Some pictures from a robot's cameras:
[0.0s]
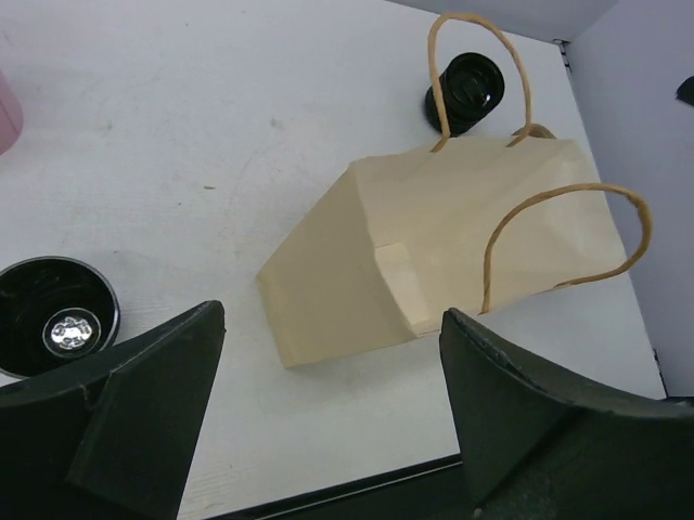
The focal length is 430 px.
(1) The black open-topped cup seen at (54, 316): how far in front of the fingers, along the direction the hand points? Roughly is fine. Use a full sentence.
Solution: Depth-wise, along the approach, the black open-topped cup seen at (54, 316) lies in front of the fingers by 12 cm.
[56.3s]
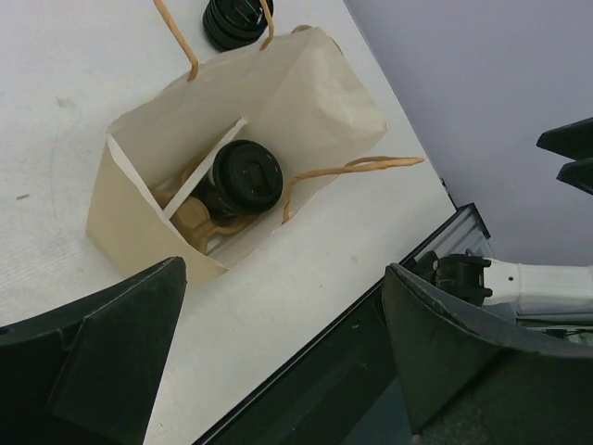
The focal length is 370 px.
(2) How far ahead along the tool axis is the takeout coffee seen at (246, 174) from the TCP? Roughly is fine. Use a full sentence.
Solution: The fingertips would draw level with the takeout coffee seen at (246, 174) after a forward move of 23 cm.
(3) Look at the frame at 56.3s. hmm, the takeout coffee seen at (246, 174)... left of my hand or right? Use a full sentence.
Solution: To center on the takeout coffee seen at (246, 174), the arm must translate left.
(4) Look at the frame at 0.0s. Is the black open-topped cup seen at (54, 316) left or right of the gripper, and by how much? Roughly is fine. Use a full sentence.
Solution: The lateral move that lines the hand up with the black open-topped cup seen at (54, 316) is 26 cm to the left.
